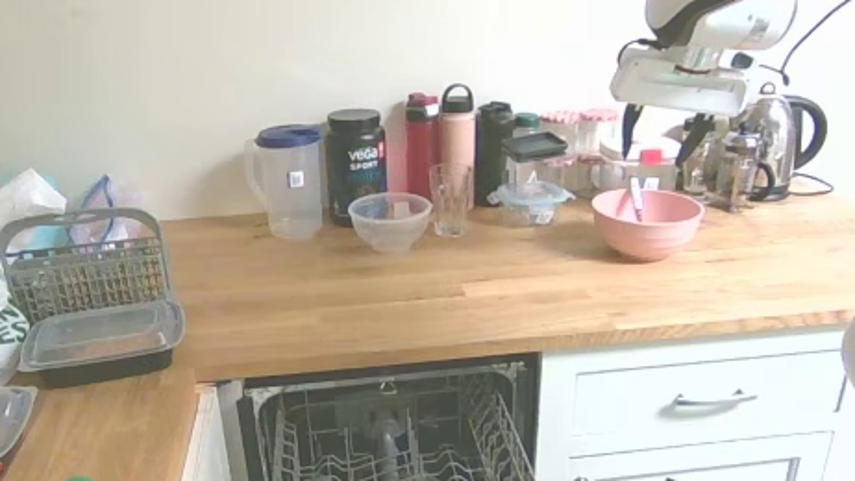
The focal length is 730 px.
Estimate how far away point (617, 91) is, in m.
1.076
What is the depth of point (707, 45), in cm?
91.6
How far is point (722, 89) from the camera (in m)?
1.062
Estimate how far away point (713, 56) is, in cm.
101.0
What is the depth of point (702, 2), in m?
0.841
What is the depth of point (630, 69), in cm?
105.4
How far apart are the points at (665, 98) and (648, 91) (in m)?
0.029
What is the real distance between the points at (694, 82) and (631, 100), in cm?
8.9
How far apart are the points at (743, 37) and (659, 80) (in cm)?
16.7
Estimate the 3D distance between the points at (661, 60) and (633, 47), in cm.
4.3
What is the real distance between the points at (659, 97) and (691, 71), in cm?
5.6
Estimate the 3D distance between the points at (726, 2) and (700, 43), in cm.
9.7
